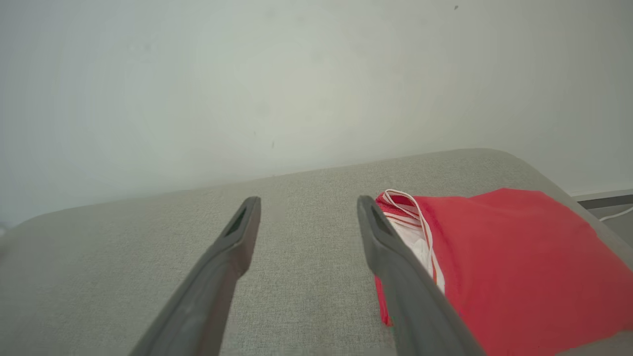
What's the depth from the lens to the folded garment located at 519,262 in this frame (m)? Roughly 0.193 m
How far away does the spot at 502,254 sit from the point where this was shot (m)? Roughly 0.199 m
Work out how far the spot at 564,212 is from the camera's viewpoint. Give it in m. Roughly 0.234 m
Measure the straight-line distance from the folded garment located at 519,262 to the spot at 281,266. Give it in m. Roughly 0.215 m
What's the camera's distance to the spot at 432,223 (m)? Roughly 0.235 m
